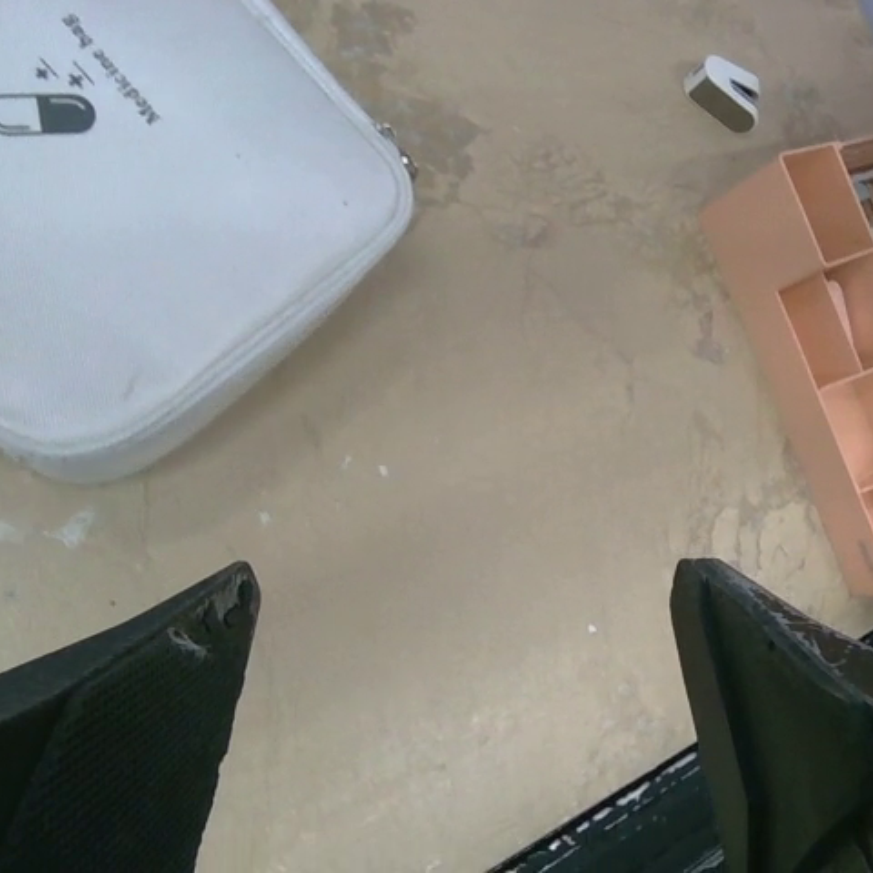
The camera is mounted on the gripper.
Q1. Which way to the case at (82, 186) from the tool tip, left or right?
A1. Hmm, left.

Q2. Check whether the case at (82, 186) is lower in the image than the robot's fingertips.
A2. No.

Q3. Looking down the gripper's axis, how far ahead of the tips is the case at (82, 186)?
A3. Close to 21.0 cm.

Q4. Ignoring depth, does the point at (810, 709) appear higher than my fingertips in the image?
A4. No.

